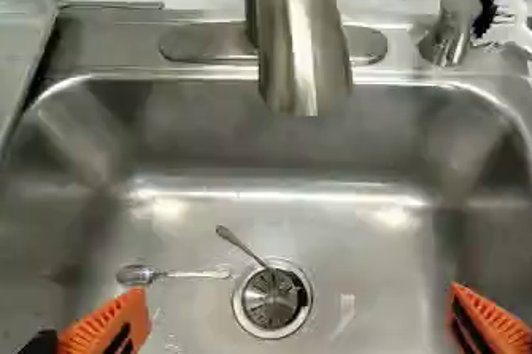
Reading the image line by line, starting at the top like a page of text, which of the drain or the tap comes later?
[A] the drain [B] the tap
[A]

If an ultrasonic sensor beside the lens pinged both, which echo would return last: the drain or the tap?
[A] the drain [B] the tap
[A]

